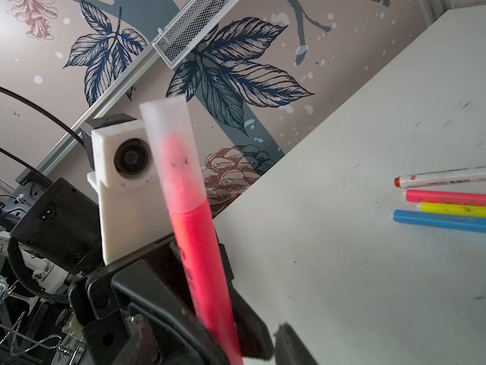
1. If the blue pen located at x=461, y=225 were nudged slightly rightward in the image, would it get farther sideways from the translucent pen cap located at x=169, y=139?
yes
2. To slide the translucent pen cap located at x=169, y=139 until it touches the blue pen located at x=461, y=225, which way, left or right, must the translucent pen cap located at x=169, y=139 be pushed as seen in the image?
right
